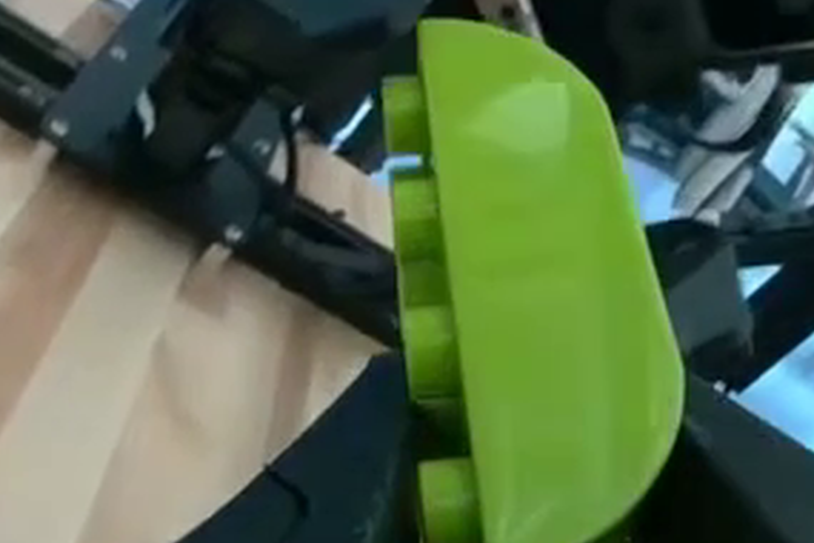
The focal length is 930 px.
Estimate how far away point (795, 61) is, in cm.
19.6
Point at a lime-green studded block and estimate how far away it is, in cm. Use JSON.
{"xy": [538, 335], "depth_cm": 8.5}
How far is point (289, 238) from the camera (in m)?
0.56
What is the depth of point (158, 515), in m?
0.39
